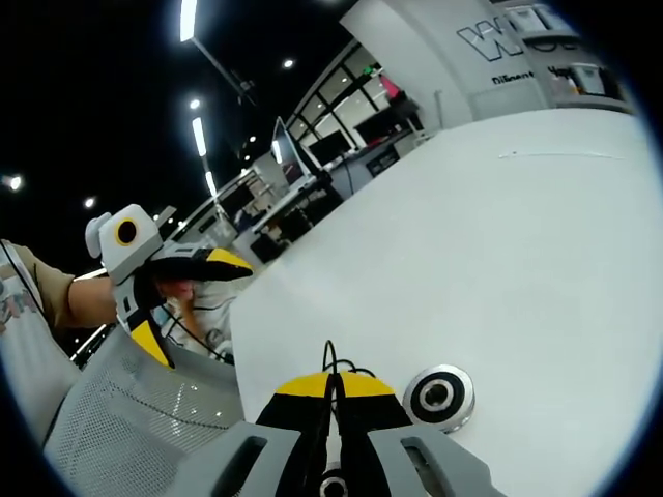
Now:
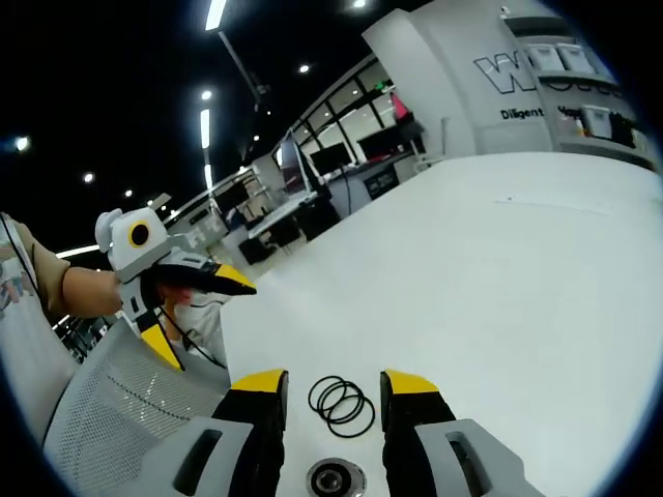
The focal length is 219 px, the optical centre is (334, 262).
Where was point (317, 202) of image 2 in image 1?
[318, 187]
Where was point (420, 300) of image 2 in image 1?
[434, 265]
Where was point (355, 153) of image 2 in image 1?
[354, 139]
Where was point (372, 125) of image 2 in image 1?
[366, 110]
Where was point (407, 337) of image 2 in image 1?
[424, 306]
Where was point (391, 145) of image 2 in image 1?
[388, 126]
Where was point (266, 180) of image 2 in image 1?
[269, 178]
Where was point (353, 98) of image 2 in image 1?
[344, 86]
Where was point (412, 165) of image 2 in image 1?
[412, 141]
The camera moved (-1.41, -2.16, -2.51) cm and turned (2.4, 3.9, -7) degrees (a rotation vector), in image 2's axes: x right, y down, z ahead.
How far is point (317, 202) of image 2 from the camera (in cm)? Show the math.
Match in image 1: (318, 187)
Lens distortion: small
With the camera's turn undone = (318, 187) rotated by (-2.4, -3.9, 7) degrees = (312, 194)
Parallax in y = 194 − 202 = -8 px, too small to triangulate
Depth ≈ 73.4 cm
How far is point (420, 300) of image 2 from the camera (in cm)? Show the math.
Match in image 1: (434, 265)
Lens distortion: too large to triangulate
Depth ≈ 24.6 cm
